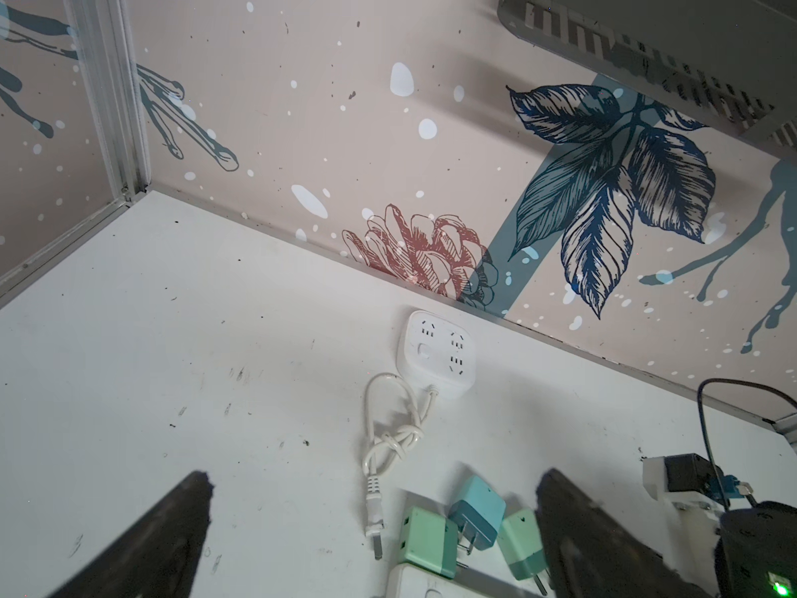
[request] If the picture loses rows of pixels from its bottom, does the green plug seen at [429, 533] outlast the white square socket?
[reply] no
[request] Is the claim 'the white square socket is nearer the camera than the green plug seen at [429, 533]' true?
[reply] no
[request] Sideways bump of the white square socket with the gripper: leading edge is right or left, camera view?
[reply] right
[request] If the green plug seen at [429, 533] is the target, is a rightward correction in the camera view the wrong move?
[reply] no
